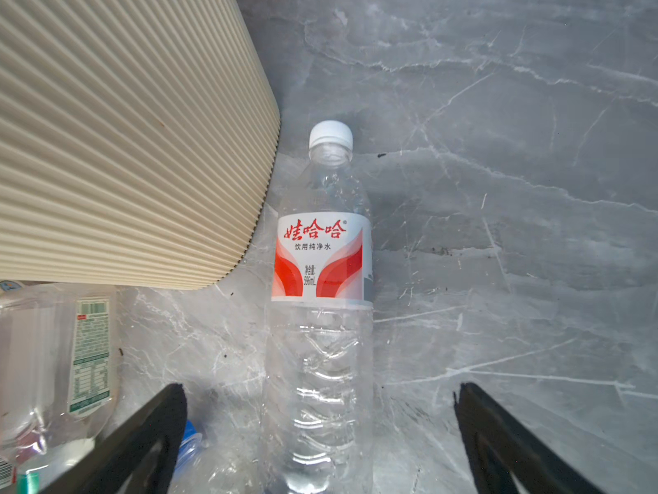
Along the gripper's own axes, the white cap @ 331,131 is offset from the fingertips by 0.010 m to the right, 0.064 m up and 0.144 m forward.
